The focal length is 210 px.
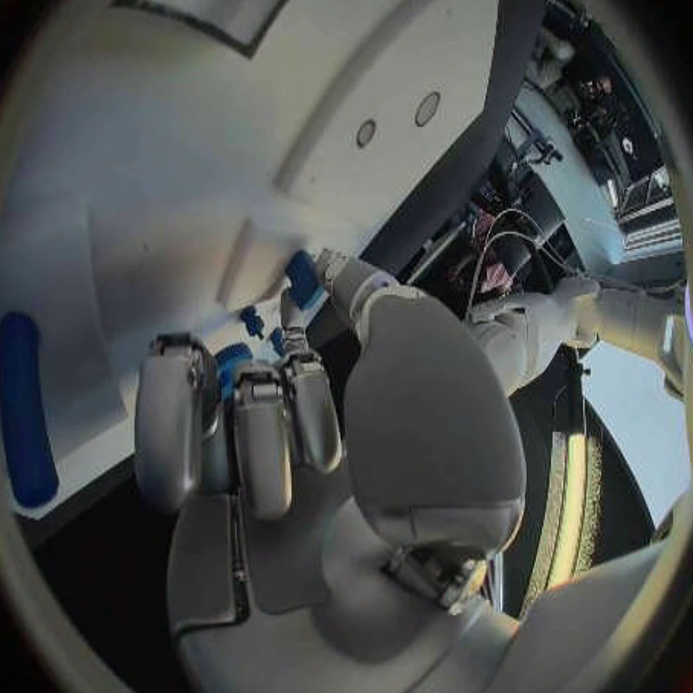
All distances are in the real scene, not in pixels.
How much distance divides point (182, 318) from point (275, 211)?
0.068 meters

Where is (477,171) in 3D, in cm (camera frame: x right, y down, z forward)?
(26.7, -28.1, 30.8)

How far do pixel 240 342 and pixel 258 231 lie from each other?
113 millimetres

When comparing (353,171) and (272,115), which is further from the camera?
(353,171)

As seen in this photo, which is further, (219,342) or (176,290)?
(219,342)

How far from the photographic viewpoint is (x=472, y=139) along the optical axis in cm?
18.1

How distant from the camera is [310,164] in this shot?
0.076 meters

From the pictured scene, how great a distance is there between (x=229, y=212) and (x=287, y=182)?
0.028 meters

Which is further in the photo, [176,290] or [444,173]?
[444,173]

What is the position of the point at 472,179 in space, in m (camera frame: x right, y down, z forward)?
(0.266, -0.278, 0.327)

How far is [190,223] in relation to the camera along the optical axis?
6.0 cm

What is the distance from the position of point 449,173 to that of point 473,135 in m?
0.056

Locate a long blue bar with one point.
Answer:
(25,409)

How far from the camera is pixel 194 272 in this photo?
7.8cm

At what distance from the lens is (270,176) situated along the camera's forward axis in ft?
0.243

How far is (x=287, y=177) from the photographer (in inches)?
3.05

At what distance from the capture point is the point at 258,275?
0.369 feet

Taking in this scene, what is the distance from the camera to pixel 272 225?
9.3 centimetres
